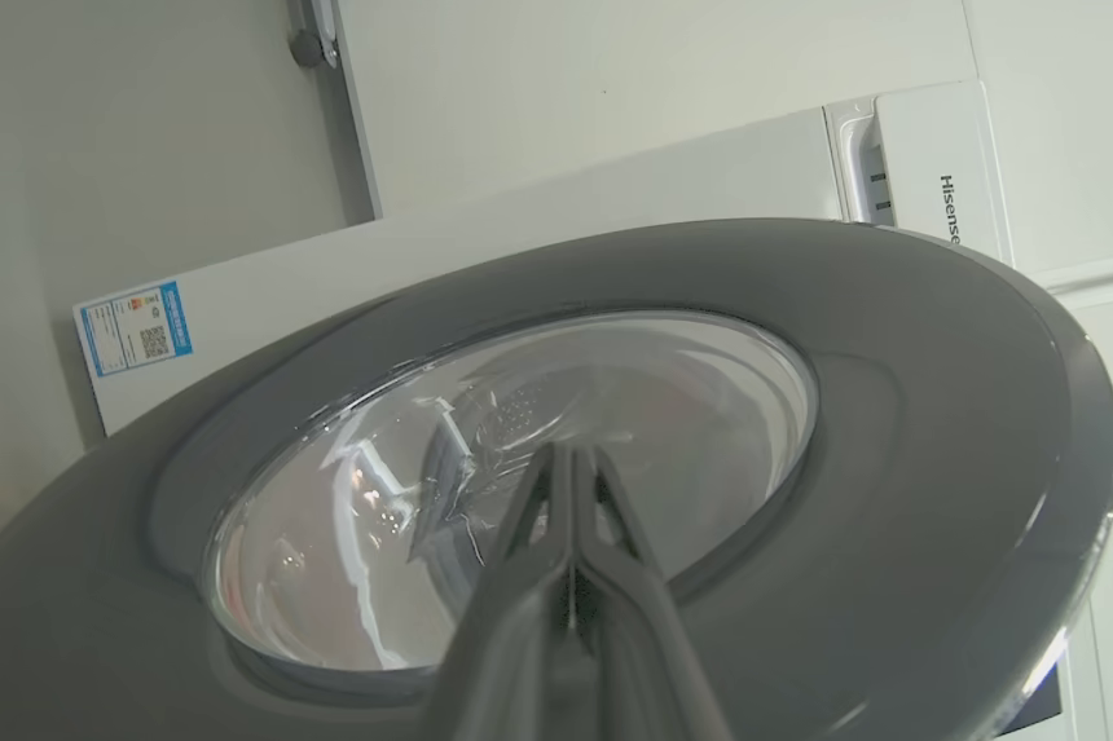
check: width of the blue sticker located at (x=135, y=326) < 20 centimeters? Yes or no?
yes

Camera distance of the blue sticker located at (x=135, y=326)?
0.552 meters

